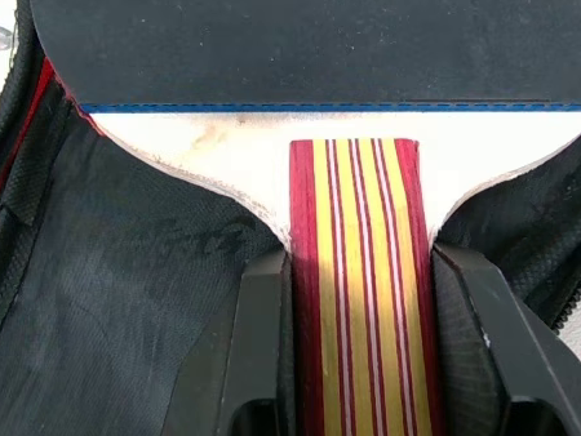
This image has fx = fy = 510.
Estimate how far from the lens the striped wooden handle near (358,290) is.
a. 0.081 m b. 0.176 m
a.
The spot at (517,235) and the spot at (310,381): which one is nearer to the camera?
a. the spot at (517,235) b. the spot at (310,381)
b.
Measure the spot at (310,381) to the striped wooden handle near (358,290), straight line.
0.016 m
